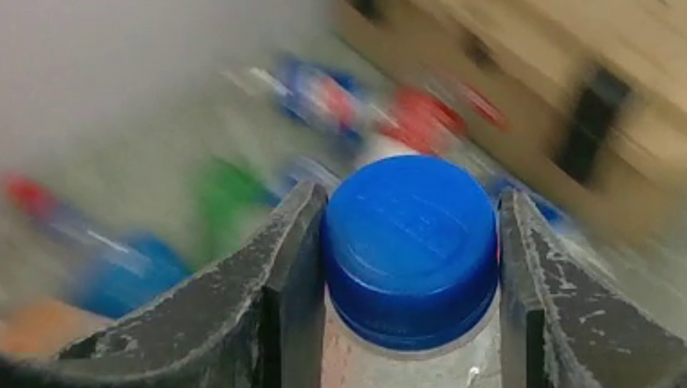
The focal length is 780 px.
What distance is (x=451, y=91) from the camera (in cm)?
73.8

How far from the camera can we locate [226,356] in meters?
0.08

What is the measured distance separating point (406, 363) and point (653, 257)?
2.104 ft

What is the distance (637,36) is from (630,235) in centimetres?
17.8

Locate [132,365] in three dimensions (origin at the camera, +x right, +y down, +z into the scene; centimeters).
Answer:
(-1.8, 1.5, 7.3)

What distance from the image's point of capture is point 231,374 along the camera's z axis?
0.07 meters

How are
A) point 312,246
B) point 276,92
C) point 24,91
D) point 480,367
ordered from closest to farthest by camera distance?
point 312,246, point 480,367, point 24,91, point 276,92

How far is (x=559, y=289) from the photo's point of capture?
0.09 meters

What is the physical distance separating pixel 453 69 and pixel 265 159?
199mm

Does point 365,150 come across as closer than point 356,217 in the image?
No

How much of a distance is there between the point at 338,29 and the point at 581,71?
340mm

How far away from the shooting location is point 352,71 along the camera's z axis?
32.70 inches

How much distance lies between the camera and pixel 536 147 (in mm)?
680

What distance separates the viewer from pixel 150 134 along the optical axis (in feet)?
2.55

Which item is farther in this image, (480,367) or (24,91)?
(24,91)

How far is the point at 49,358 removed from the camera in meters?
0.51

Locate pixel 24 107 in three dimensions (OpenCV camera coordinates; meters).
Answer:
(-0.269, -0.076, 0.702)

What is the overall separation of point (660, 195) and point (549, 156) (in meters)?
0.11

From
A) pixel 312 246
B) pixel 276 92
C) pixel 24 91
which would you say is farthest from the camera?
pixel 276 92

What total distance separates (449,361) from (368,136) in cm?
62.3

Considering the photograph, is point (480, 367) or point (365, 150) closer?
point (480, 367)

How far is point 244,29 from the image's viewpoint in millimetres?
807

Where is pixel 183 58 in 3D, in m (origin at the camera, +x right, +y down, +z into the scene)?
(-0.154, -0.133, 0.778)
